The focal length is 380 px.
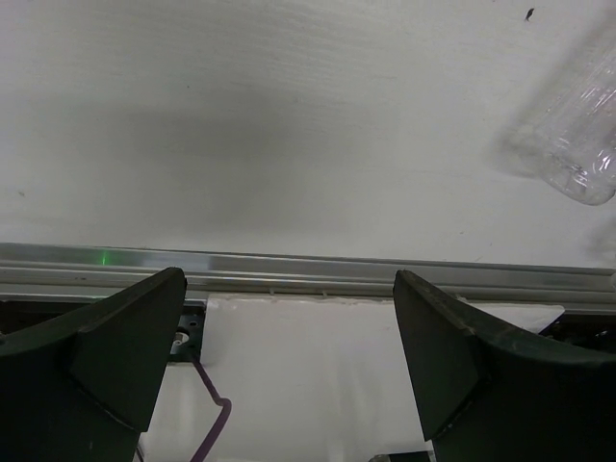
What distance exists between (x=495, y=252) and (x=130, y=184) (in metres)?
0.32

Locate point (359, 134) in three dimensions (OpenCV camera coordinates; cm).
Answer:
(3.8, -6.5, 24.6)

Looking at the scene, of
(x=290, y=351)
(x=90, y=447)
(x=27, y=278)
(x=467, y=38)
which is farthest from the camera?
(x=290, y=351)

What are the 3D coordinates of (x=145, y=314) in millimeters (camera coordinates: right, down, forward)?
(-48, 24, 116)

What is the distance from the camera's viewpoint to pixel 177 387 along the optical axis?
44.7 cm

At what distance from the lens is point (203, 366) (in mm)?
418

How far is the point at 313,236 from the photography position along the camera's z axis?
0.31 meters

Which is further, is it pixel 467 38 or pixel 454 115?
pixel 454 115

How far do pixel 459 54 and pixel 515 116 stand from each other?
0.222 ft

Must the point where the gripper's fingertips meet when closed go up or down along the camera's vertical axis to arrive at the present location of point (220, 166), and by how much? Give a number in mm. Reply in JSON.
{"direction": "up", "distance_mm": 62}

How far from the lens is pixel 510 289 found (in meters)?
0.40

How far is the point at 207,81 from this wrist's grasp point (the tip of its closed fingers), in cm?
12.8

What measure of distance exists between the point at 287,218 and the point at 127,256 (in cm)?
12.9

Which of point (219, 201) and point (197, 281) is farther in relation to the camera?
point (197, 281)

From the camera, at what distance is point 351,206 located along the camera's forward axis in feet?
0.95

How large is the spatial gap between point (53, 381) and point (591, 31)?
0.30 meters

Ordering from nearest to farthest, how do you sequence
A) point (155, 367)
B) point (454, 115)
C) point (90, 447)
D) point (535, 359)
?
point (535, 359) → point (90, 447) → point (155, 367) → point (454, 115)

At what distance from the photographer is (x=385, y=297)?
38.4 centimetres

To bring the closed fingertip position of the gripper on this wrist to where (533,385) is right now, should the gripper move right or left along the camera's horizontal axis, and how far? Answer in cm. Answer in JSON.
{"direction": "right", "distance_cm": 4.3}

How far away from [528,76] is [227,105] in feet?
0.61

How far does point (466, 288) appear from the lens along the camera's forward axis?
0.39 metres

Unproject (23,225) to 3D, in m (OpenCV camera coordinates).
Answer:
(-0.193, -0.006, 0.260)

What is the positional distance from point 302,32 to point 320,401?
477 millimetres

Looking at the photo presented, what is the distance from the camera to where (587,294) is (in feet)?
1.42

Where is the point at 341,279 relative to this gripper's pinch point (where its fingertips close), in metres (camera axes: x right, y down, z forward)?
(0.043, 0.025, 0.204)

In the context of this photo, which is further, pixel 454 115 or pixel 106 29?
pixel 454 115

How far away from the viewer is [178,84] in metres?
0.21
